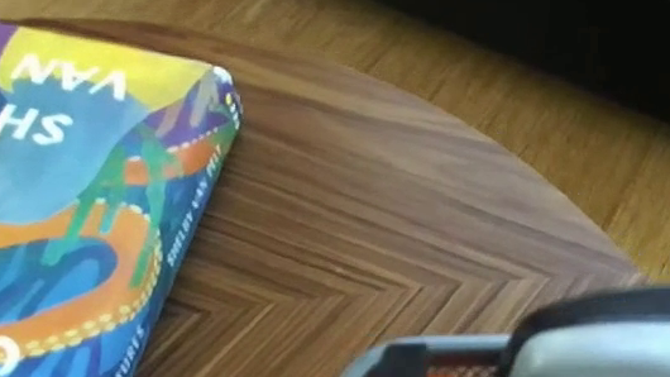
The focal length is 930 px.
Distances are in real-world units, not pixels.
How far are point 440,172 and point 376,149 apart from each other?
0.095 ft

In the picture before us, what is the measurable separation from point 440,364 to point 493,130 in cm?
130.1

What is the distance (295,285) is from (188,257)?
1.58 inches

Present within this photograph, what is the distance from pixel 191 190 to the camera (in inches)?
13.64

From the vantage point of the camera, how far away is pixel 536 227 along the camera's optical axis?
35.7 cm

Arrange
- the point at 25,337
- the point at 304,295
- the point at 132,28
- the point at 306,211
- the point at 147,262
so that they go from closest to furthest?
1. the point at 25,337
2. the point at 147,262
3. the point at 304,295
4. the point at 306,211
5. the point at 132,28

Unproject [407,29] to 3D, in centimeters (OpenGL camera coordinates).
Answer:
(13.7, 29.0, -173.8)

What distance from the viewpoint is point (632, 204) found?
148.5 cm

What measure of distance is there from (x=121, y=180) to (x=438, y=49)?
1.42 meters

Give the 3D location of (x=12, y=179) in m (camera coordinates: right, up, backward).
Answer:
(-0.105, 0.002, -0.335)

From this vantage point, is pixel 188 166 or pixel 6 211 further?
pixel 188 166

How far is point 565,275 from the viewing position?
341 mm

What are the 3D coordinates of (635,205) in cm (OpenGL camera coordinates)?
(49.4, -2.6, -148.2)

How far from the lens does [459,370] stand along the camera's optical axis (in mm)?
313

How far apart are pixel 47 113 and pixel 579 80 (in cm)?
129.9

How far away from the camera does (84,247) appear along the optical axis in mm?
317

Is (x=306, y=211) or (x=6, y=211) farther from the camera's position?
(x=306, y=211)

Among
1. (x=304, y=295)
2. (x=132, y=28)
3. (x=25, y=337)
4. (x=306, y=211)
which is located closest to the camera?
(x=25, y=337)

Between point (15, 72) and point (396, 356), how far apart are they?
26.2 centimetres

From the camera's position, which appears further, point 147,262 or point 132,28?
point 132,28

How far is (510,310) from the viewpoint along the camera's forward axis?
1.089 feet

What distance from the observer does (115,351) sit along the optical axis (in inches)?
11.83

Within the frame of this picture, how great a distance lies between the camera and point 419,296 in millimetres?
339
